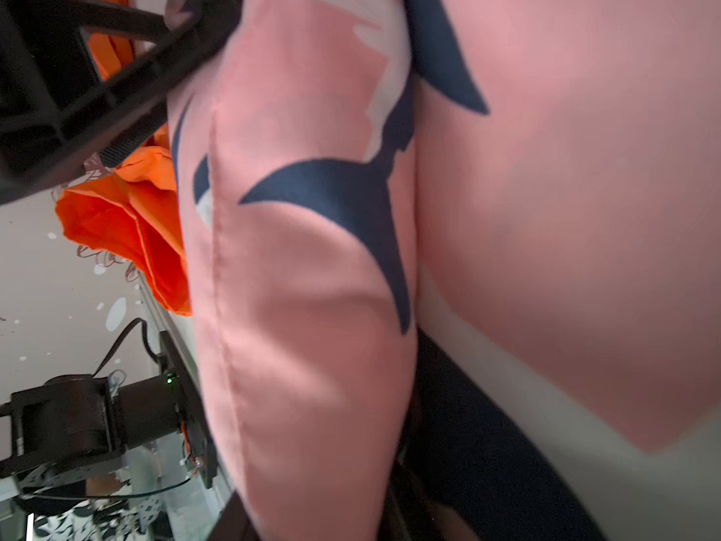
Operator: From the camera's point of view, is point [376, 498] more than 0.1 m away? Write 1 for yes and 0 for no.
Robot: 0
